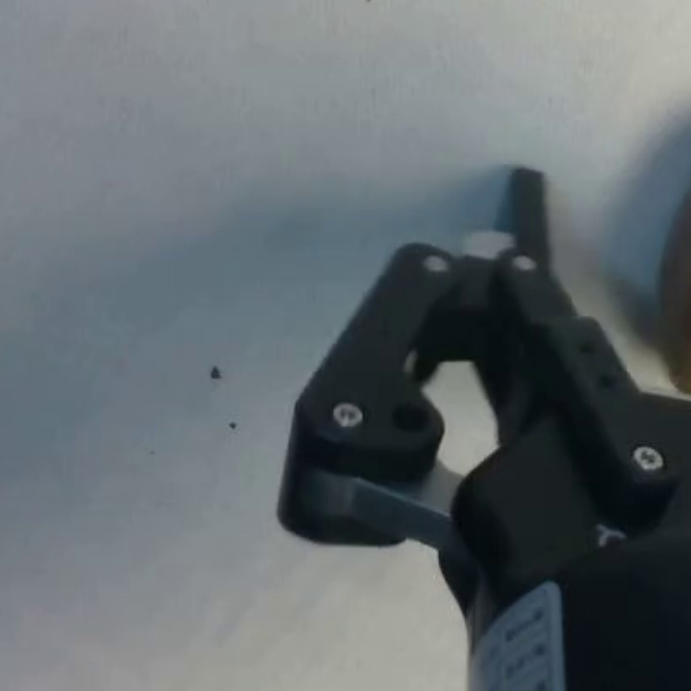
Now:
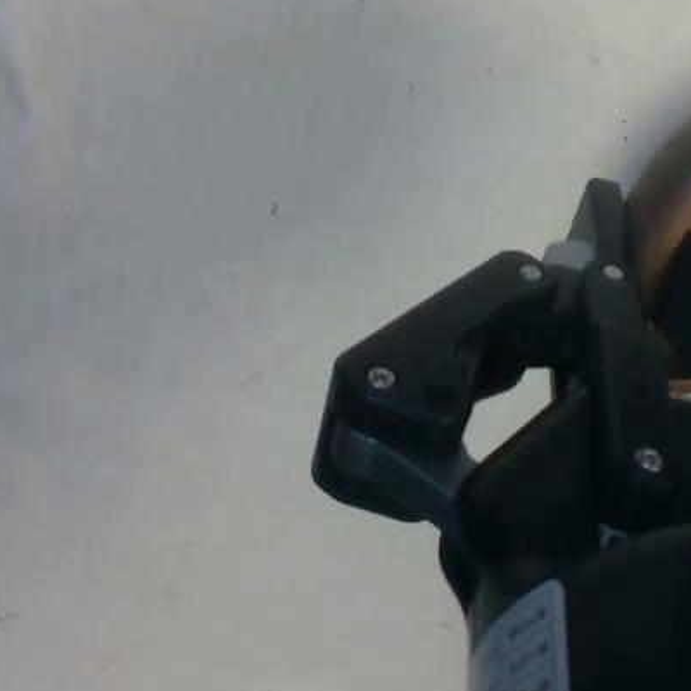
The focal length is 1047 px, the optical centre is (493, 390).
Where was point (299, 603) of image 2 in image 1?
out of view
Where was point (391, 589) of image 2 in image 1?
out of view
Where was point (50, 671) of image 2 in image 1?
out of view
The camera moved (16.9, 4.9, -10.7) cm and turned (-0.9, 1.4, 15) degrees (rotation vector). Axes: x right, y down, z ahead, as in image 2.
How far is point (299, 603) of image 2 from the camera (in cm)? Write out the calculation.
Same point in image 1: out of view, so can't triangulate
Depth ≈ 55.2 cm
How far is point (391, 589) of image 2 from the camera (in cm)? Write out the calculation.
Same point in image 1: out of view, so can't triangulate
Depth ≈ 56.5 cm
